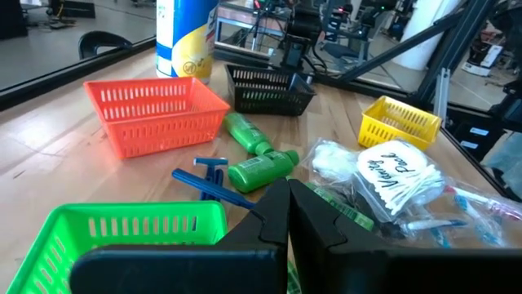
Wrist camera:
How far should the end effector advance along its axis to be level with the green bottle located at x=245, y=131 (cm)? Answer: 26.9
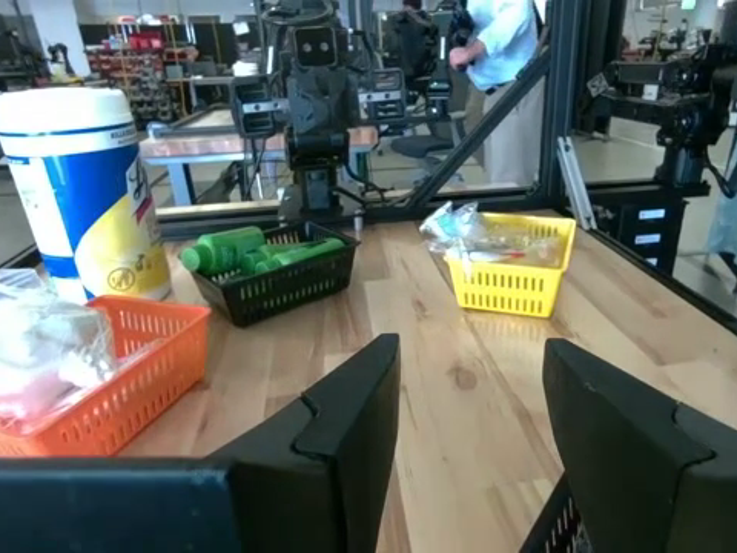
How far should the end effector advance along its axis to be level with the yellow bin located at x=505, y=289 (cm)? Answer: 33.8
